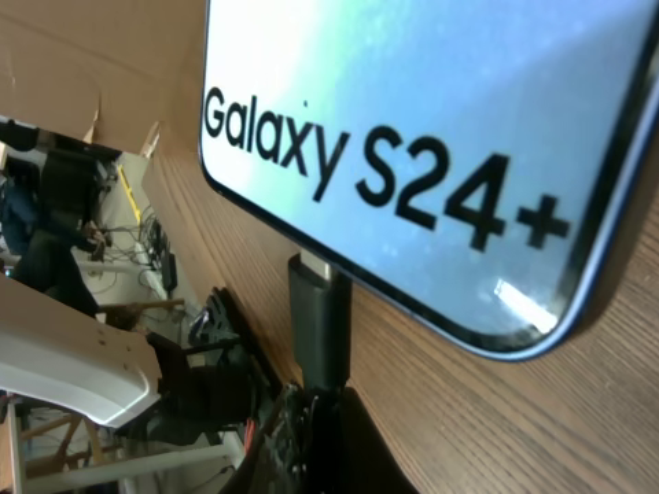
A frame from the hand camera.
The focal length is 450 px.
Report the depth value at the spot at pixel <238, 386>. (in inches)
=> 18.1 inches
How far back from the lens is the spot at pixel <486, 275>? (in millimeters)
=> 40 millimeters
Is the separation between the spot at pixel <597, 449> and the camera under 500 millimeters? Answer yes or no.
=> yes
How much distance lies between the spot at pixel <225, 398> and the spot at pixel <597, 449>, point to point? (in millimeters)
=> 320 millimeters
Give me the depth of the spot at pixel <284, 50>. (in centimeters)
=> 6.3 centimeters
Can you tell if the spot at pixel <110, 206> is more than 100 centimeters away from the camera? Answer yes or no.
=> yes
